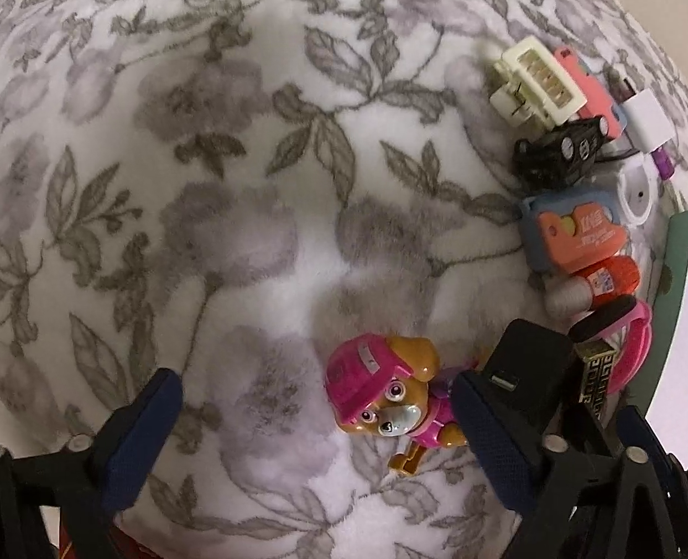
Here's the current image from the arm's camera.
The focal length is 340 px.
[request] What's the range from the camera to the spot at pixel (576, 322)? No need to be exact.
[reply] 15 centimeters
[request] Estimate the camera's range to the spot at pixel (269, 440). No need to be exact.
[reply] 14 centimeters
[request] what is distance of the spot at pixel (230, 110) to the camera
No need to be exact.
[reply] 14 centimeters
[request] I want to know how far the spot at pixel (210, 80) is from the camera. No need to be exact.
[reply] 14 centimeters
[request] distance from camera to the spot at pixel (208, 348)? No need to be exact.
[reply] 14 centimeters
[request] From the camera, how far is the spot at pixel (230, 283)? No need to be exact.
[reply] 14 centimeters
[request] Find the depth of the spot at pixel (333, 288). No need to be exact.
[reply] 14 centimeters
